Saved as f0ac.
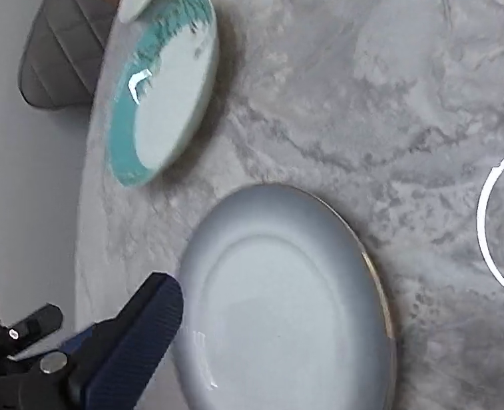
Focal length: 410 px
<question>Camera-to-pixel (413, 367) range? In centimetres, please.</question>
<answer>18.4</answer>
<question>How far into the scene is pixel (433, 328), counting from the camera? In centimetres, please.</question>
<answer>17.9</answer>
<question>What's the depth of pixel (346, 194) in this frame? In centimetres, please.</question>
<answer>23.1</answer>
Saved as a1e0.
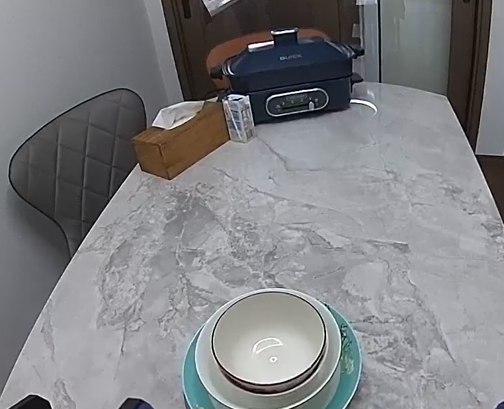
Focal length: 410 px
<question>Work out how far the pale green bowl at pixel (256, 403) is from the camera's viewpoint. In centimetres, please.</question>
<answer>35.4</answer>
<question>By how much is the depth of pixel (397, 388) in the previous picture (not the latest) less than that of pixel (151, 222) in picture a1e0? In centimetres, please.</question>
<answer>59.4</answer>
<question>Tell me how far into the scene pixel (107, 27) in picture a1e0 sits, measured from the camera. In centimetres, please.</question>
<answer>159.8</answer>
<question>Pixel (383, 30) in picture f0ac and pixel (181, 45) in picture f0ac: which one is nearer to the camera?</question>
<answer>pixel (383, 30) in picture f0ac</answer>
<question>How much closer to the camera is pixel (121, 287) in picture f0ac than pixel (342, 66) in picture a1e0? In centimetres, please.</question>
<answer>51.6</answer>
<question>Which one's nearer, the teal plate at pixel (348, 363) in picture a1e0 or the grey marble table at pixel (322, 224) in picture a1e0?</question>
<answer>teal plate</answer>
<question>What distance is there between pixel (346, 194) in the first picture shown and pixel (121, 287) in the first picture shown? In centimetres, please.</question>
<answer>32.0</answer>
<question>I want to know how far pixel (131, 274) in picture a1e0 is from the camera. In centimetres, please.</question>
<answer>66.9</answer>
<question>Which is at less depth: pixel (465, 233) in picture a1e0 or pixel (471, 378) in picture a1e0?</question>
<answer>pixel (471, 378) in picture a1e0</answer>
